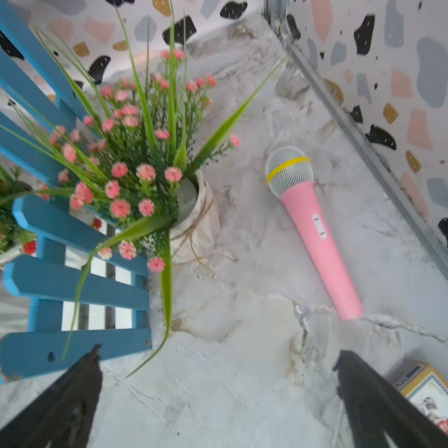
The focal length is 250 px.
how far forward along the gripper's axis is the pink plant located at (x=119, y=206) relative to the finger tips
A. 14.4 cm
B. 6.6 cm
B. 6.6 cm
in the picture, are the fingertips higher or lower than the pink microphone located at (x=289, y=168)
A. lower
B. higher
A. lower
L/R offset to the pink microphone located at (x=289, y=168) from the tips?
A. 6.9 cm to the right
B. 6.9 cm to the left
A. 6.9 cm to the right
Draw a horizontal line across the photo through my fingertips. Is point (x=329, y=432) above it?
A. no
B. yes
A. no
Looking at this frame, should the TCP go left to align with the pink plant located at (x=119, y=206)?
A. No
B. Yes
B. Yes
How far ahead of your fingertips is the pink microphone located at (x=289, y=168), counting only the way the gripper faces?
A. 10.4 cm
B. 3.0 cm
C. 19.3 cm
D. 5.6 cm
C. 19.3 cm
